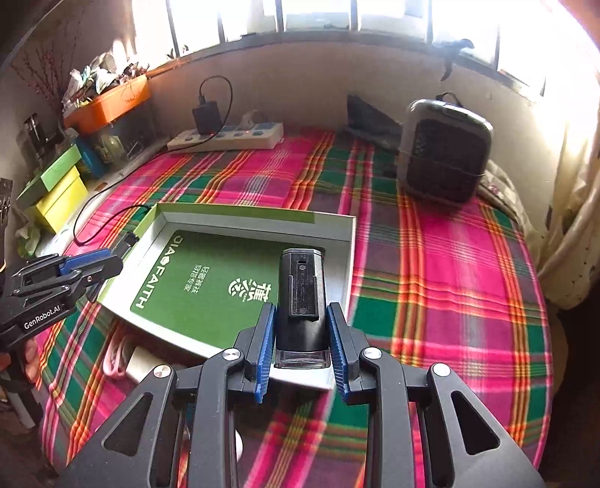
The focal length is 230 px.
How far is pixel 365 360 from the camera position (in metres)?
0.072

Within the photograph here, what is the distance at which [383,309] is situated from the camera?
0.186 metres

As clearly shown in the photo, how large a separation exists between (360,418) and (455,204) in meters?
0.271

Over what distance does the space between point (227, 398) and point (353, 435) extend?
5.04 inches

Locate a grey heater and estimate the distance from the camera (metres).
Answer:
(444, 158), 0.215 metres

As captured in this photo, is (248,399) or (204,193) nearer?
(248,399)

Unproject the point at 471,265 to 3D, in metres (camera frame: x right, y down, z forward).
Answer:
(0.193, 0.015, 0.205)

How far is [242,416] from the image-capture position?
138mm

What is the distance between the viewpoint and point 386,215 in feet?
0.849

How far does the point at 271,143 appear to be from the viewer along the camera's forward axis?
37.7cm

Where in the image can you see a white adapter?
(141, 362)

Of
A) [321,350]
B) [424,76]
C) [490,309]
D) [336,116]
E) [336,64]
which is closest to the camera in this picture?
[321,350]

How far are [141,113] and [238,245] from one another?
1.788 feet

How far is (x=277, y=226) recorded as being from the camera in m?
0.233

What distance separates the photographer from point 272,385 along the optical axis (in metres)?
0.153

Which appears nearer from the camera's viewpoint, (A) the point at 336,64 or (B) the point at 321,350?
(B) the point at 321,350

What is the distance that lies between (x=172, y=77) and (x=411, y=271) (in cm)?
64.6

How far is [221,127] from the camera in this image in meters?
0.417

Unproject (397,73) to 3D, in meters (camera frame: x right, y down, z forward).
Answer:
(0.176, -0.318, 0.289)
